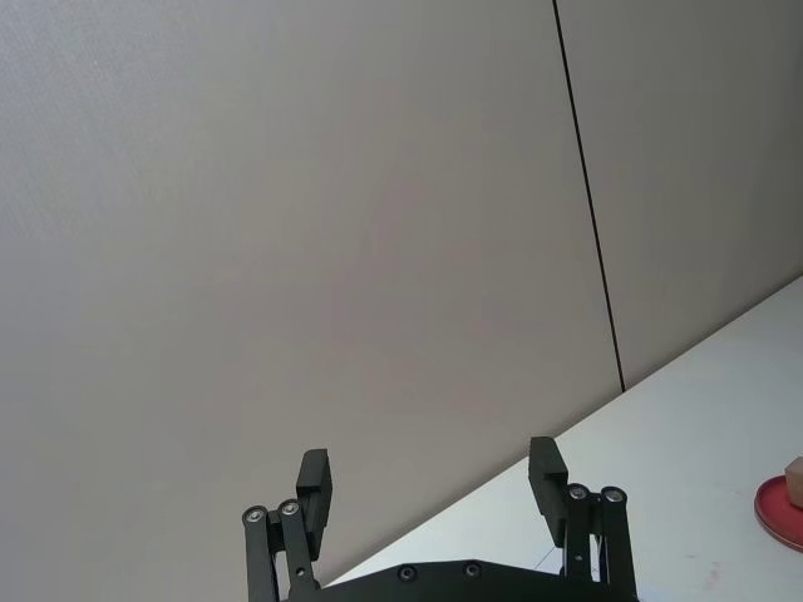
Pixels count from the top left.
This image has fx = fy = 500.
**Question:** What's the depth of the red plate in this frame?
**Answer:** 335mm.

